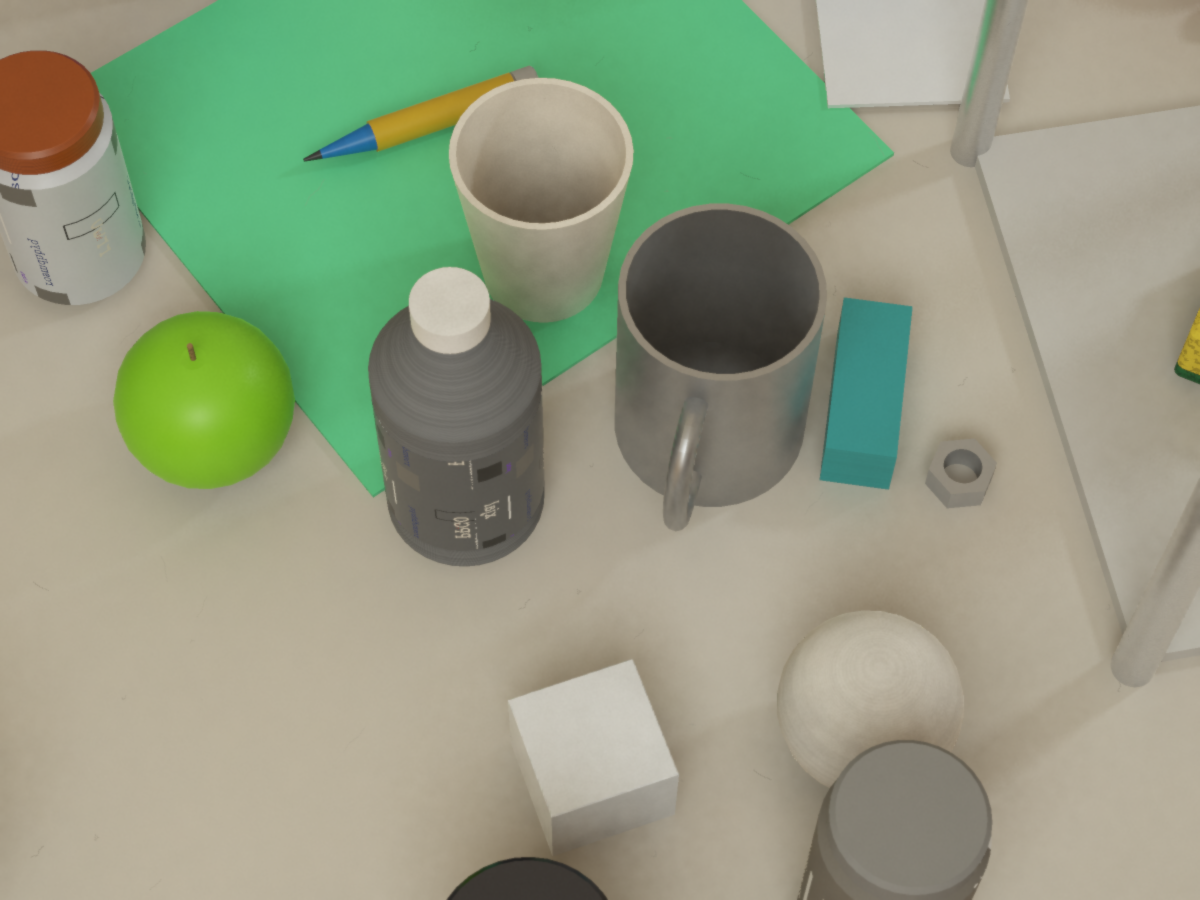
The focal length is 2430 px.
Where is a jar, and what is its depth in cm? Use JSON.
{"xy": [64, 182], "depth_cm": 100.5}
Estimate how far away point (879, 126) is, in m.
1.140
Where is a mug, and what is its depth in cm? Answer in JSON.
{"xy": [716, 322], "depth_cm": 106.4}
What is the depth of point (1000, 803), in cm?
98.2
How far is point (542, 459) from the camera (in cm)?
100.3
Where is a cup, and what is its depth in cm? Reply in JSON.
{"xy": [542, 178], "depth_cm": 108.2}
